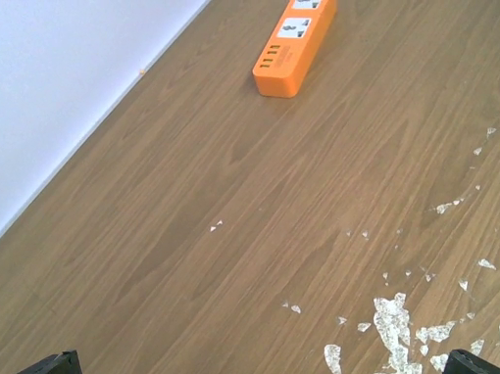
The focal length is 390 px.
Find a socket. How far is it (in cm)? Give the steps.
Pixel: (280, 69)
Opposite edges: (271, 34), (315, 55)
Span in pixels = √((315 − 271)² + (55 − 34)²) = 49 px
Physical span ≈ 5.7 cm
Depth = focal length × physical span / span in pixels = 390 × 5.7 / 49 = 45.4 cm
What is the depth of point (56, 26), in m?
0.458
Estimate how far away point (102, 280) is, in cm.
41.3
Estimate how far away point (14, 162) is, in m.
0.491
